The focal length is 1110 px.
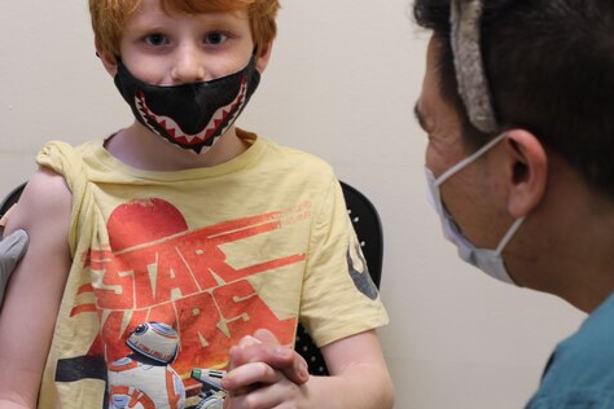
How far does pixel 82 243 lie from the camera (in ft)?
4.79

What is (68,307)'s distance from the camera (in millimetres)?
1469

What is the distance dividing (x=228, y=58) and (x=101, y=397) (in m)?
0.48

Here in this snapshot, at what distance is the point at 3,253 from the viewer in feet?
4.76

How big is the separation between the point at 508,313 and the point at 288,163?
1.86 ft

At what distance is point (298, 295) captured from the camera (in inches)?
59.5

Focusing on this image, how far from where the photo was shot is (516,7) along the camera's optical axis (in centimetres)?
94

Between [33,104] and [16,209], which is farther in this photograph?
[33,104]

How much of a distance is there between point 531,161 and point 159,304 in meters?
0.65

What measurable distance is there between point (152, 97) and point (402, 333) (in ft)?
2.43

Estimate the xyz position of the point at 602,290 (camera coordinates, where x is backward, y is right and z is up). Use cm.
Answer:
(-103, 26, -7)

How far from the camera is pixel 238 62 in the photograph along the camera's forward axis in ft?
4.70

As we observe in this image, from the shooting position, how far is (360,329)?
4.92 ft

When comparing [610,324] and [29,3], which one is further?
[29,3]

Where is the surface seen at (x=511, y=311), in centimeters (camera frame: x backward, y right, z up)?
(-193, 34, -18)

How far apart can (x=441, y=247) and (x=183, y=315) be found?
583mm

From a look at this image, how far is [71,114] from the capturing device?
1.85 meters

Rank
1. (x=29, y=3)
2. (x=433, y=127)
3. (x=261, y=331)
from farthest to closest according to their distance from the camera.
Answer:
(x=29, y=3) > (x=261, y=331) > (x=433, y=127)

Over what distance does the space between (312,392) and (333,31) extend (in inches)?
27.1

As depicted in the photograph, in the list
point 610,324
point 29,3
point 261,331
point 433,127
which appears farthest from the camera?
point 29,3

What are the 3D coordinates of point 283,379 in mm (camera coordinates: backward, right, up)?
(-1303, -29, -201)

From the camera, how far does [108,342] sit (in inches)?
56.9
